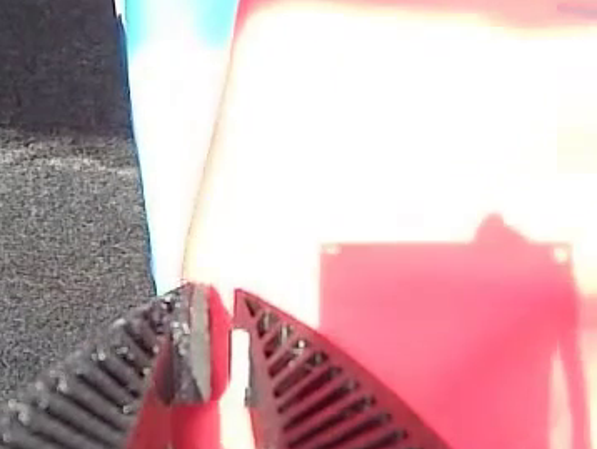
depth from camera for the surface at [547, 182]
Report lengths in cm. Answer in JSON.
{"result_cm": 16.4}
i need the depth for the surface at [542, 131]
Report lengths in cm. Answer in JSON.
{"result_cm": 16.3}
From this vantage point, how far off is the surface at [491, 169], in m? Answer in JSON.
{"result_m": 0.163}
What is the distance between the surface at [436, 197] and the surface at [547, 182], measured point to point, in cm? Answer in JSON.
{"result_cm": 2.3}
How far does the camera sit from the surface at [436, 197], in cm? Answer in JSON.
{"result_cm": 16.2}
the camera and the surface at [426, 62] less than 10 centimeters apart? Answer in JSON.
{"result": false}
